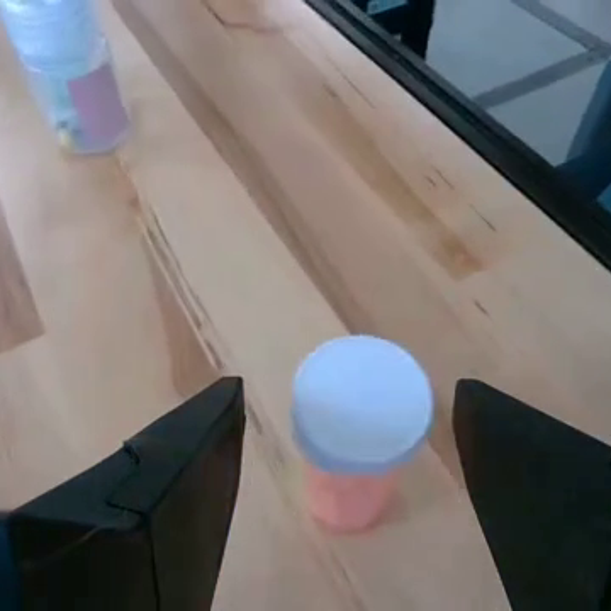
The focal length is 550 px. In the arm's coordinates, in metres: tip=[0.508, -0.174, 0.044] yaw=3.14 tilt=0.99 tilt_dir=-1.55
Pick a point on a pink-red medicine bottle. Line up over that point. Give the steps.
Pink-red medicine bottle: at (355, 445)
Going straight down, the gripper lands at: (360, 406)
Offset right in the picture ≈ -0.002 m
Offset up in the picture ≈ -0.013 m
Picture right, in the arm's axes = (cos(yaw), sin(yaw)) = (cos(3.14), sin(3.14)) = (-1.000, 0.002)
Picture up, in the arm's axes = (-sin(yaw), cos(yaw)) = (-0.002, -1.000)
Move = offset right × picture right + offset up × picture up = -0.002 × (-1.000, 0.002) + (-0.013) × (-0.002, -1.000) = (0.002, 0.013) m
Target = tip + move = (0.508, -0.174) + (0.002, 0.013) = (0.510, -0.161) m
Distance to move = √(0.002² + 0.013²) = 0.013 m
Lined up before moving (within 0.02 m)? 0.013 < 0.02, so yes
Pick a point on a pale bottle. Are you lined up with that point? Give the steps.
Pale bottle: at (75, 77)
Going straight down, the gripper lands at: (360, 406)
Offset right in the picture ≈ -0.097 m
Offset up in the picture ≈ 0.140 m
Picture right, in the arm's axes = (cos(yaw), sin(yaw)) = (cos(3.14), sin(3.14)) = (-1.000, 0.002)
Picture up, in the arm's axes = (-sin(yaw), cos(yaw)) = (-0.002, -1.000)
Move = offset right × picture right + offset up × picture up = -0.097 × (-1.000, 0.002) + 0.140 × (-0.002, -1.000) = (0.097, -0.140) m
Target = tip + move = (0.508, -0.174) + (0.097, -0.140) = (0.605, -0.314) m
Distance to move = √(0.097² + (-0.140)²) = 0.170 m
Lined up (within 0.02 m)? 0.170 ≥ 0.02, so no
